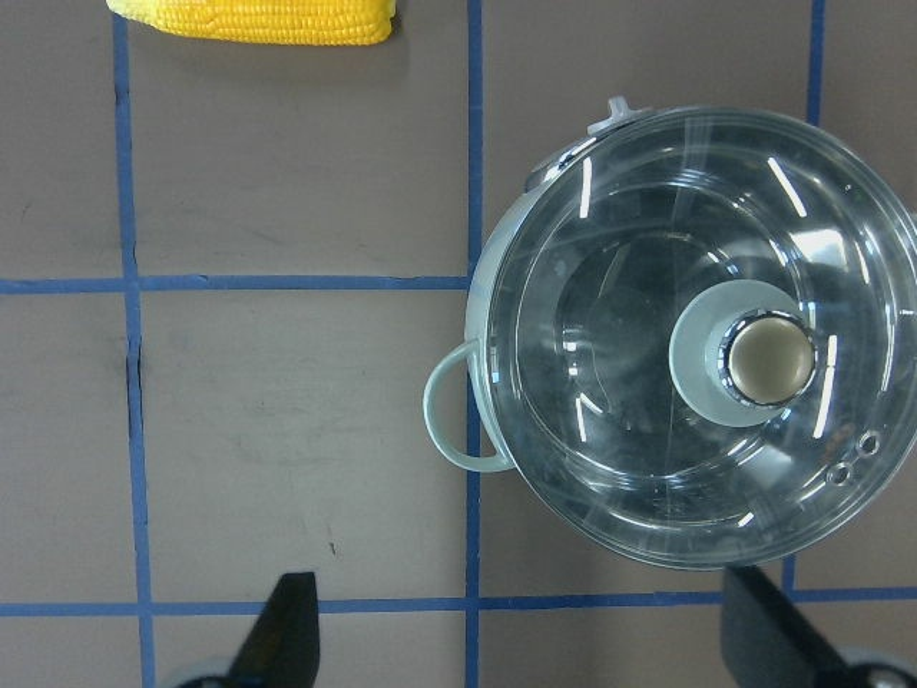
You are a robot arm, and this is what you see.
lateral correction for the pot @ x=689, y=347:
Right.
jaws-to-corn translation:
0.119 m left, 0.232 m up, 0.278 m forward.
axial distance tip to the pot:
0.149 m.
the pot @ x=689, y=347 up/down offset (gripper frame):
0.041 m up.
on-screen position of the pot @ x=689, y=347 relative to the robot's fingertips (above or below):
Above.
